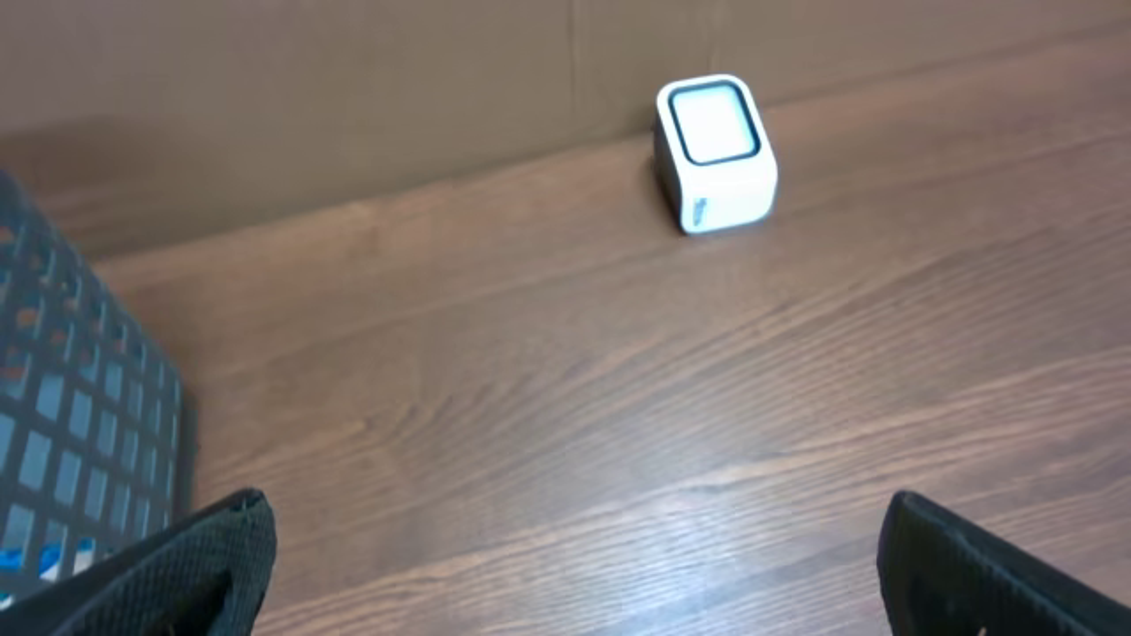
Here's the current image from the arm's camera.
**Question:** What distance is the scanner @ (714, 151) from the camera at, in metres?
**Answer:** 0.511 metres.

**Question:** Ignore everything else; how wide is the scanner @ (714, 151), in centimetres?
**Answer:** 10.0 centimetres.

